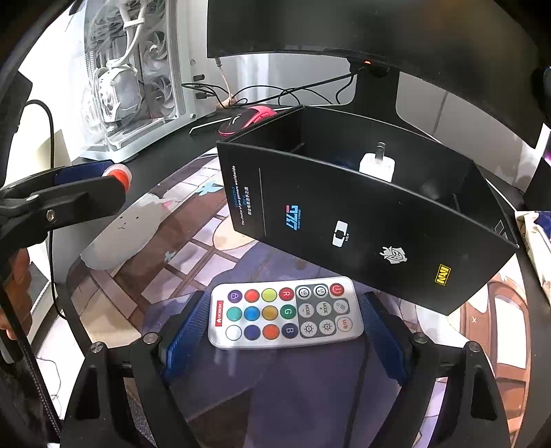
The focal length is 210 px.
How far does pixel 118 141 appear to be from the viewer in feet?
0.88

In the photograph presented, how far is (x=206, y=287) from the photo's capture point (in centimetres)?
12.7

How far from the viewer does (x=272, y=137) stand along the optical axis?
0.497 ft

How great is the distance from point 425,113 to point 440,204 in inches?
17.33

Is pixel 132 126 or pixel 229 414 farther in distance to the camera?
pixel 132 126

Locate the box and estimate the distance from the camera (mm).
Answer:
(344, 221), 103 mm

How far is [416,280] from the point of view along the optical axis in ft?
0.34

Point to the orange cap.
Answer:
(119, 174)

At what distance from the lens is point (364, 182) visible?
84mm

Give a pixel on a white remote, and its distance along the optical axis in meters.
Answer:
(286, 315), 0.108 meters

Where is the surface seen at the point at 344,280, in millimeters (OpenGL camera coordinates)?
(36, -25, -122)

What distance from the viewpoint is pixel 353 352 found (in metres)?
0.10

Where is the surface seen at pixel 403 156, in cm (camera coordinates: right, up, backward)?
(10.7, 7.5, -16.0)

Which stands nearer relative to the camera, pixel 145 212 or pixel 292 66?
pixel 145 212

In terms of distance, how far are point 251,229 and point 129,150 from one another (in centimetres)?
31.7

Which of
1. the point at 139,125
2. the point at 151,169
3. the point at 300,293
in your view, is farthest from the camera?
the point at 139,125

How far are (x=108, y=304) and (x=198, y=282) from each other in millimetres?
79

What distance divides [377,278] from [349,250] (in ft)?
0.09

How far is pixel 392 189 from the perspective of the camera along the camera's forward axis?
0.08 metres

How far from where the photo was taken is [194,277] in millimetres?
132
